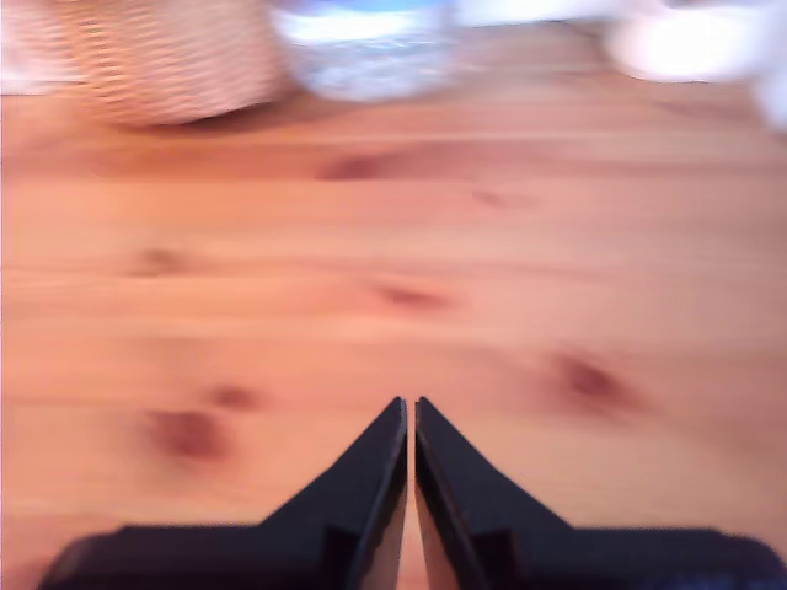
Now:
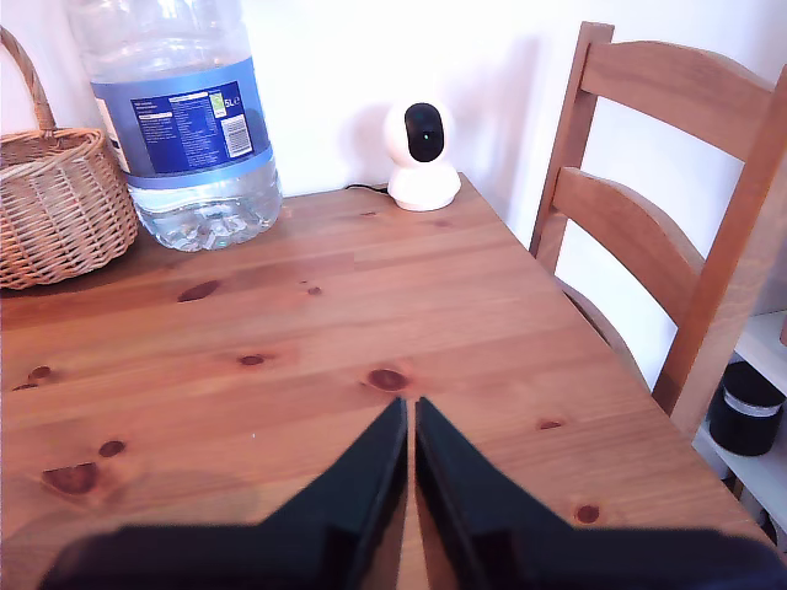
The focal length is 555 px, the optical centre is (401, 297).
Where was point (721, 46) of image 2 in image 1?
out of view
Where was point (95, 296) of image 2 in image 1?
[222, 152]
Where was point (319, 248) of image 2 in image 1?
[500, 126]
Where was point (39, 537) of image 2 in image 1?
[142, 514]
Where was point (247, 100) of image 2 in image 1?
out of view
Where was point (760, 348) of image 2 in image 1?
out of view
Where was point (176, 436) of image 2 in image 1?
[306, 401]
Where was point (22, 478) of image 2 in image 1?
[128, 415]
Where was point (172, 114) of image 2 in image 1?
out of view
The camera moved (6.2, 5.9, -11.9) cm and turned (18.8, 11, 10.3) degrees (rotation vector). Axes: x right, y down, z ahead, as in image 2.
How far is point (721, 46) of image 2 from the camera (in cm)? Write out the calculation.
Match in image 1: out of view, so can't triangulate
Depth: about 66.2 cm
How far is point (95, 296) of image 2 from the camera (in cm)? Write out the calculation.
Match in image 1: (222, 152)
Lens distortion: small
With the camera's turn undone = (222, 152) rotated by (-18.8, -11, -10.3) degrees = (92, 379)
Disparity in y = 379 - 296 = 83 px
Pixels from centre = 379 - 297 = 82 px
Depth = (focal length * move down - pixels from centre * move ahead) / disparity = (555 * 5.9 - 82 * (-11.9)) / 83 = (3274.5 - (-975.8)) / 83 = 4250.3 / 83 = 51.2 cm
